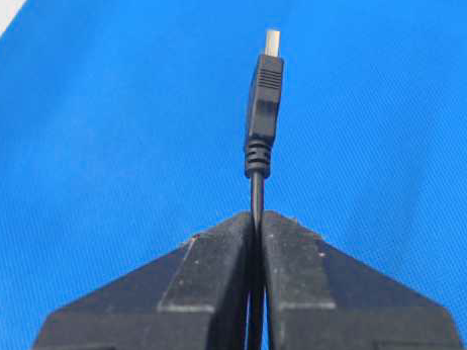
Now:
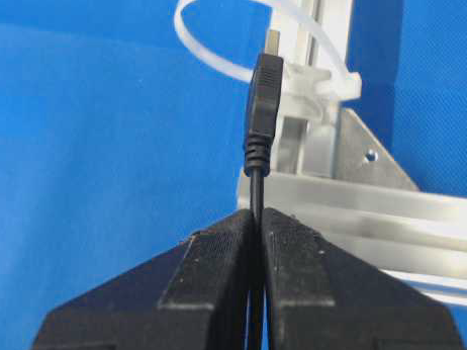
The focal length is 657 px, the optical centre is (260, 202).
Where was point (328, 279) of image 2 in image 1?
on the gripper
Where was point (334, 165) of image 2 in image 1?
out of view
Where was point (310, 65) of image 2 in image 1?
out of view
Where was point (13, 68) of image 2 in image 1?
out of view
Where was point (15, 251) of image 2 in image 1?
out of view
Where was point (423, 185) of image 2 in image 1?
out of view
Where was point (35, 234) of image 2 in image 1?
out of view
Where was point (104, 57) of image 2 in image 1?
out of view
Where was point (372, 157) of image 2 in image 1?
out of view
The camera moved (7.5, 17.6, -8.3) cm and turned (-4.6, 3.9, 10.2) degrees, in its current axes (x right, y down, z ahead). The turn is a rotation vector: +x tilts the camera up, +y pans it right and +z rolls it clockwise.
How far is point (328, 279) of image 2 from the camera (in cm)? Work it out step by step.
Same point in image 1: it moves with the camera, so can't triangulate
Estimated depth: about 9.7 cm
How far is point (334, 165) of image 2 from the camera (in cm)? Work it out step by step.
Same point in image 1: out of view, so can't triangulate
Estimated depth: about 22.4 cm
